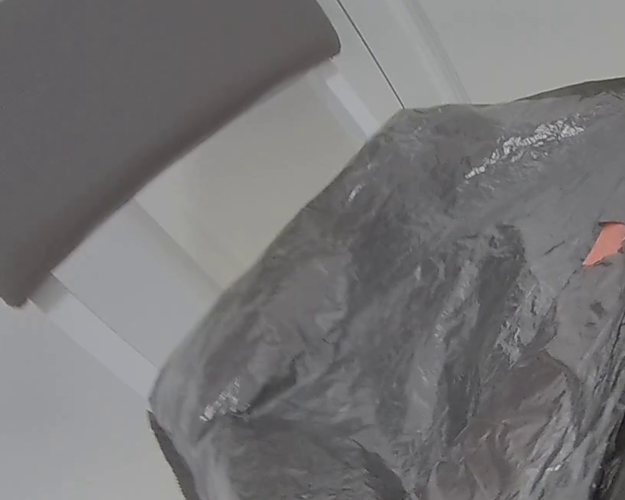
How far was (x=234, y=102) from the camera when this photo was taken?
340 millimetres

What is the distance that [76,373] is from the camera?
555 millimetres

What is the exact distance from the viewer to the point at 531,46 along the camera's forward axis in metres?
0.406

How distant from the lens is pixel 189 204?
1.970 feet

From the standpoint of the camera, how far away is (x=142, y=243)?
2.067 ft

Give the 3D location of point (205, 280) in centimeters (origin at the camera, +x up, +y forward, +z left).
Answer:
(-4.8, 67.6, 18.3)

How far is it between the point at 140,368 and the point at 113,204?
0.125 metres

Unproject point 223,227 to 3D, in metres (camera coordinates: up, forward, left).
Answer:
(0.036, 0.615, 0.136)

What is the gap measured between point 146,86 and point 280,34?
0.449 ft

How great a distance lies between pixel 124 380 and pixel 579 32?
0.592m

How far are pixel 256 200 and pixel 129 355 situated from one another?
32.5 centimetres

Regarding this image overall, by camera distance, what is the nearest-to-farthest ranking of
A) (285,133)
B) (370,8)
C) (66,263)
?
(66,263), (370,8), (285,133)

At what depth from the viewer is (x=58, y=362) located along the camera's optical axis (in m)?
0.545

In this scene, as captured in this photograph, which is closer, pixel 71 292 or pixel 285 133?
pixel 71 292

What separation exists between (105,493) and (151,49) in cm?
58.3

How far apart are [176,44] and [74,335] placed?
0.238 meters

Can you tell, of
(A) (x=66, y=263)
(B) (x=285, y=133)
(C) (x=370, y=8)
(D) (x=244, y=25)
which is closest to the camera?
(A) (x=66, y=263)

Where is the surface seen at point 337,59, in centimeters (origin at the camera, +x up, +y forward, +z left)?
(22.9, 46.3, -2.2)

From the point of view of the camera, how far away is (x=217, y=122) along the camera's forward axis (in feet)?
1.104

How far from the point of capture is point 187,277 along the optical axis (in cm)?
66.5

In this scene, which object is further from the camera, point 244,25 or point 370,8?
point 370,8

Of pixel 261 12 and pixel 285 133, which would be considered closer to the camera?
pixel 261 12

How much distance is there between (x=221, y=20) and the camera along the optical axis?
33.7 cm
